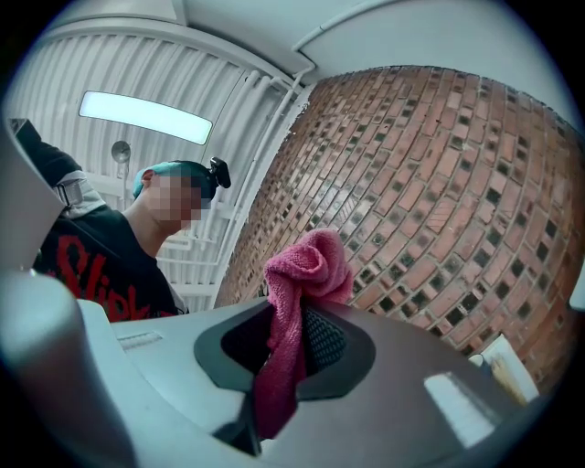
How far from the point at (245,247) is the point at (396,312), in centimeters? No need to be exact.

130 centimeters.

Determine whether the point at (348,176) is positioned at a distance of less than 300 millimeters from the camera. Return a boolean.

False

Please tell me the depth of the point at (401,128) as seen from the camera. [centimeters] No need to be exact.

40 centimeters.

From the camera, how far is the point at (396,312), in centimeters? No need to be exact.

36 centimeters.

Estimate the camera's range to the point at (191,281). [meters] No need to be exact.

2.17 meters.

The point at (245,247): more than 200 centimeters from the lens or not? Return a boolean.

False

